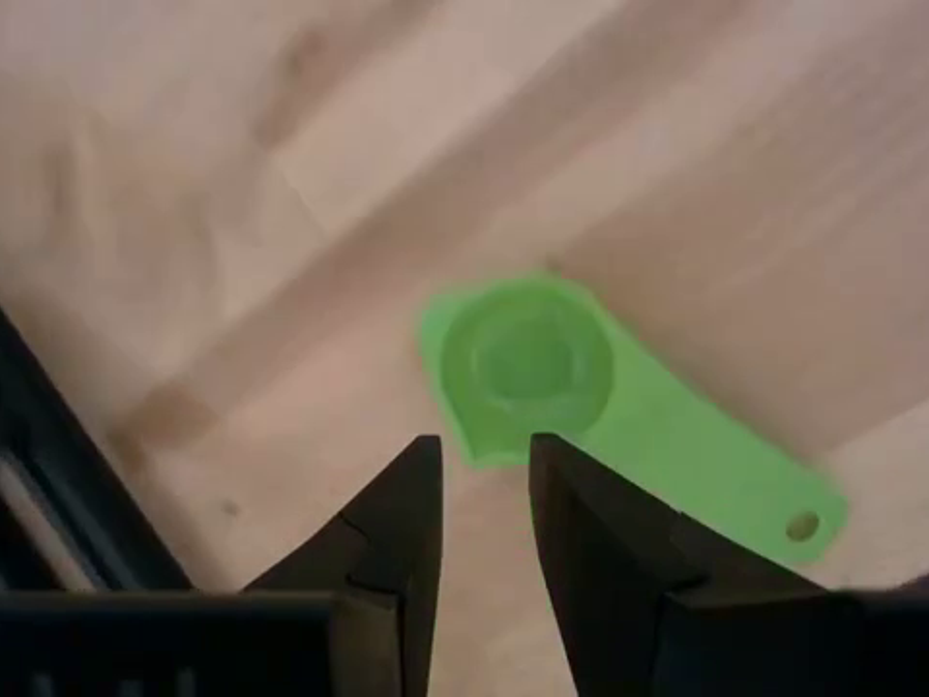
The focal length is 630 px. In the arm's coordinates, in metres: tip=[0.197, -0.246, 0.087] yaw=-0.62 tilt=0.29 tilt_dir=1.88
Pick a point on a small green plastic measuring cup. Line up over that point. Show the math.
Small green plastic measuring cup: at (540, 368)
Spot straight below the gripper: (529, 362)
Offset right in the picture ≈ 0.004 m
Offset up in the picture ≈ -0.002 m
Picture right, in the arm's axes = (cos(yaw), sin(yaw)) = (cos(-0.62), sin(-0.62)) = (0.814, -0.581)
Picture up, in the arm's axes = (-sin(yaw), cos(yaw)) = (0.581, 0.814)
Move = offset right × picture right + offset up × picture up = 0.004 × (0.814, -0.581) + (-0.002) × (0.581, 0.814) = (0.002, -0.004) m
Target = tip + move = (0.197, -0.246) + (0.002, -0.004) = (0.199, -0.250) m
Distance to move = √(0.002² + (-0.004)²) = 0.004 m
Lined up to begin with (within 0.02 m)? 0.004 < 0.02, so yes
